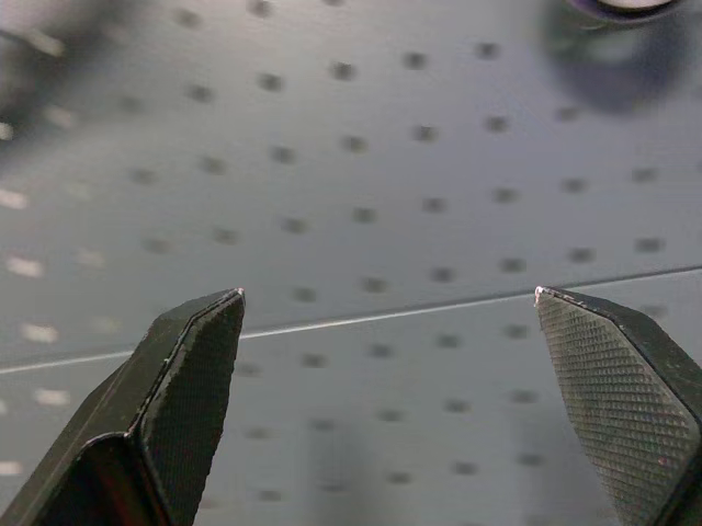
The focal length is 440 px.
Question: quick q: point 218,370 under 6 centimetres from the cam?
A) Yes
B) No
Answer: B

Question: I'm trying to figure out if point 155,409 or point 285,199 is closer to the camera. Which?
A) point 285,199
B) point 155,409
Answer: B

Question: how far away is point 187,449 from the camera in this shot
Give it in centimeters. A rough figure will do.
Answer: 7 centimetres.

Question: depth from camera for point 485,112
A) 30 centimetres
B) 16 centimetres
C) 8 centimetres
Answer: B

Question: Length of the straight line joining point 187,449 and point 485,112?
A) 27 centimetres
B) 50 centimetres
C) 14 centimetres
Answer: C

